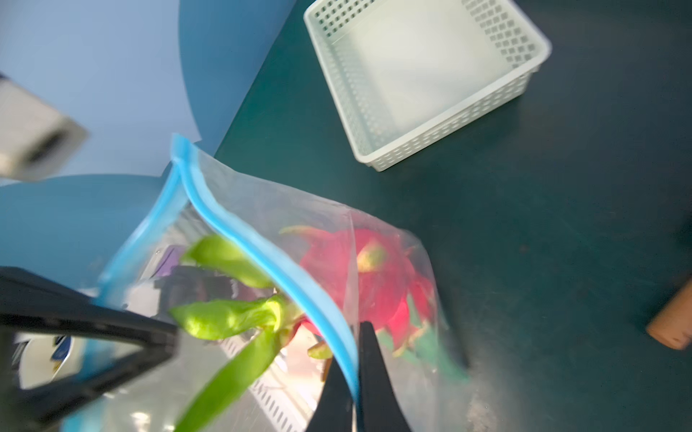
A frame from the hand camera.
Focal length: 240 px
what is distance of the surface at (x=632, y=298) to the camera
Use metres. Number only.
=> 0.262
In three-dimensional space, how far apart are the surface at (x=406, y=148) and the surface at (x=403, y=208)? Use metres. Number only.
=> 0.088
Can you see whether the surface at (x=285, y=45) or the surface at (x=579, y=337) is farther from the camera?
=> surface at (x=285, y=45)
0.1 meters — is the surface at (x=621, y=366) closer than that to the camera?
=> no
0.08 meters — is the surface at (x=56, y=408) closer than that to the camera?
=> no
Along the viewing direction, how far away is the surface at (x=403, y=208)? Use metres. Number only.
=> 0.387
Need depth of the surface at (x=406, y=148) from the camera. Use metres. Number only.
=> 0.368
